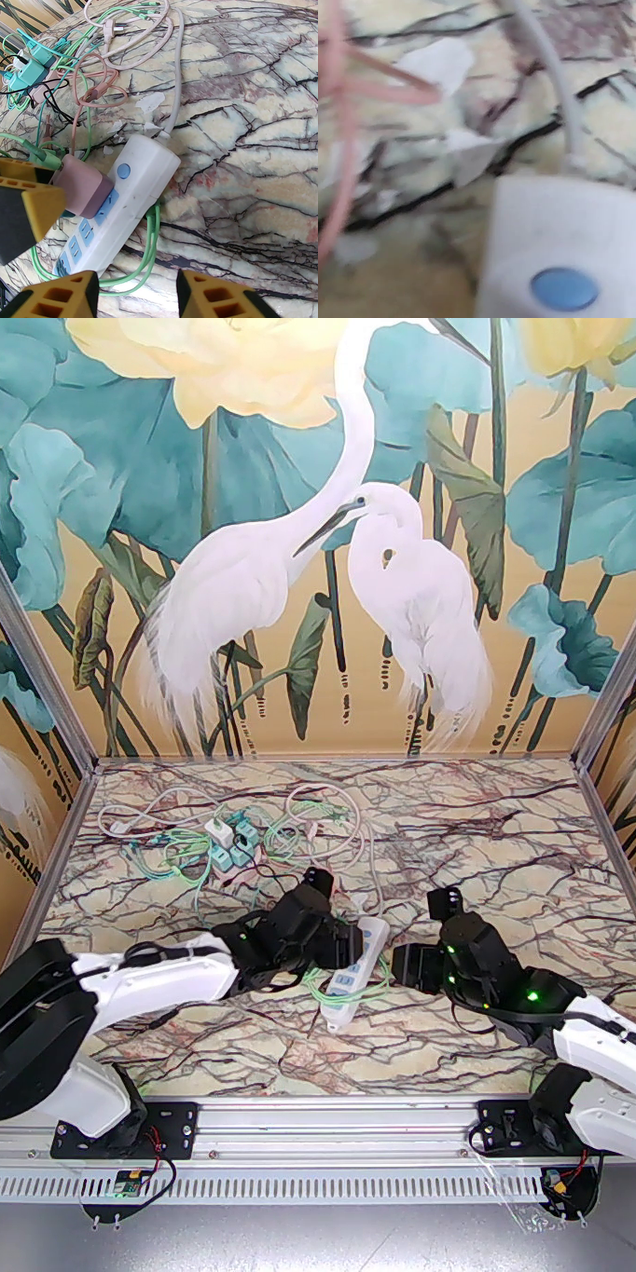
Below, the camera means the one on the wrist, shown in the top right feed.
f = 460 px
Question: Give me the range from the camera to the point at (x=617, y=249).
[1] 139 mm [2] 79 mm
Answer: [1]

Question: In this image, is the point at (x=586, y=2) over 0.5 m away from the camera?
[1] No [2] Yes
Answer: [1]

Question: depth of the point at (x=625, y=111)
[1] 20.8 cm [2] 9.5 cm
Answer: [1]

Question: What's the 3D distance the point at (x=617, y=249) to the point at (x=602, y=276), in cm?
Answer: 1.1 cm

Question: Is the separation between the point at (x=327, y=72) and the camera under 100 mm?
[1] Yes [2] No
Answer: [2]

